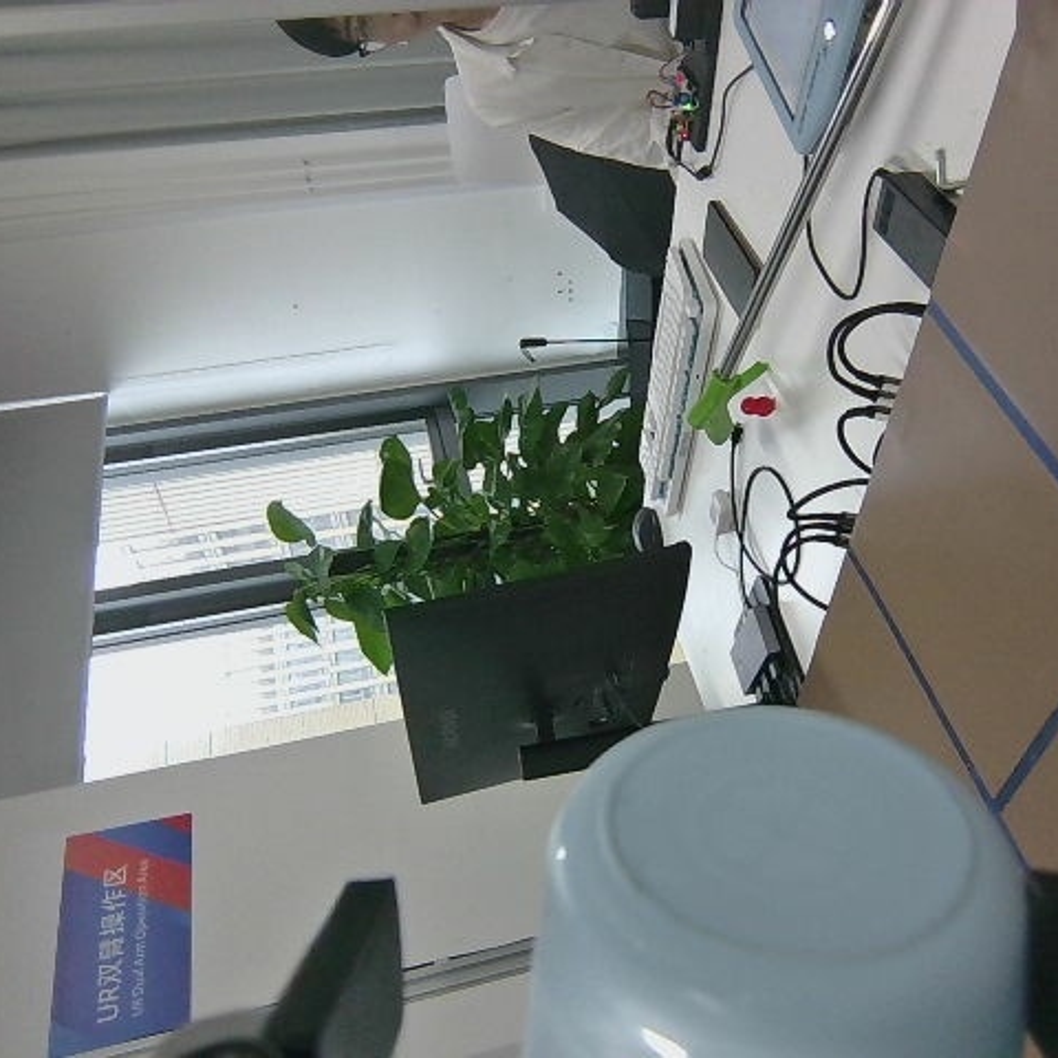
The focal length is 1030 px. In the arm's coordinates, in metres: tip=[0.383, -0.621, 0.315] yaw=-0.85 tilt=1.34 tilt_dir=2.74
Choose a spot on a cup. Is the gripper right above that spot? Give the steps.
Cup: at (779, 904)
Going straight down, the gripper lands at: (701, 897)
Error right in the picture ≈ 0.018 m
Error up in the picture ≈ 0.019 m
Picture right, in the arm's axes = (cos(yaw), sin(yaw)) = (cos(-0.85), sin(-0.85)) = (0.660, -0.751)
Picture up, in the arm's axes = (-sin(yaw), cos(yaw)) = (0.751, 0.660)
Move = error right × picture right + error up × picture up = 0.018 × (0.660, -0.751) + 0.019 × (0.751, 0.660) = (0.026, -0.001) m
Goal = tip + move = (0.383, -0.621) + (0.026, -0.001) = (0.409, -0.622) m
Distance to move = √(0.026² + (-0.001)²) = 0.026 m
Lined up (within 0.02 m)? 0.026 ≥ 0.02, so no
